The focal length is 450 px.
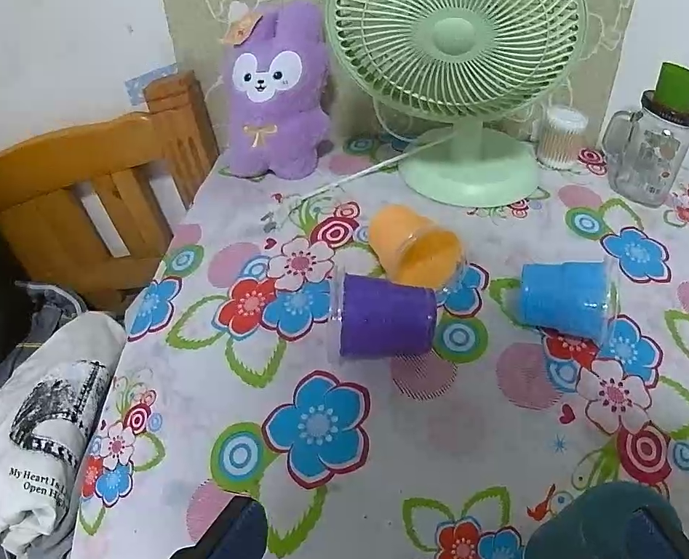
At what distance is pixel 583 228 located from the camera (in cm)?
46.1

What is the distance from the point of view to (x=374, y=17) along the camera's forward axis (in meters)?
0.340

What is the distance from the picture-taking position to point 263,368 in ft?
1.260

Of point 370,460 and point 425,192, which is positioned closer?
point 370,460

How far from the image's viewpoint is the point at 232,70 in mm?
526

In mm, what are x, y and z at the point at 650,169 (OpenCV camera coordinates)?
(359, -157, 445)

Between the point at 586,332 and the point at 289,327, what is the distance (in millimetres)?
262

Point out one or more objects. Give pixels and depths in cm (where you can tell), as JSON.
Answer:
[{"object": "purple cup", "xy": [385, 326], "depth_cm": 33.2}, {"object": "teal cup", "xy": [590, 544], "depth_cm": 15.6}, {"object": "floral tablecloth", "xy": [439, 448], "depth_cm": 31.1}, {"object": "white shirt", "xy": [38, 435]}, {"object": "orange cup", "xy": [415, 246]}, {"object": "blue cup", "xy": [566, 302], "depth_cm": 32.7}]

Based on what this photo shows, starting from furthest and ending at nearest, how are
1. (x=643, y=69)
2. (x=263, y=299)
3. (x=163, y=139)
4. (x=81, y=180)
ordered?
(x=81, y=180) > (x=163, y=139) > (x=643, y=69) > (x=263, y=299)

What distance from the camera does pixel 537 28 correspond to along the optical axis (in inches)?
11.94

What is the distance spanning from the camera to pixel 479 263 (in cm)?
43.7

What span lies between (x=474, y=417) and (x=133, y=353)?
0.336 meters

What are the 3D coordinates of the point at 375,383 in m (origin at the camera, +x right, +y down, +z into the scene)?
(0.025, 0.085, 0.358)

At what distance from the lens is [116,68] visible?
1.894 feet

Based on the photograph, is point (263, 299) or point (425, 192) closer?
point (263, 299)

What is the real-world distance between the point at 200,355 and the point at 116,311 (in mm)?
621

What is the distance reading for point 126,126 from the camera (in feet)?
1.968

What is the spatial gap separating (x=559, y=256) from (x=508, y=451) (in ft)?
0.754
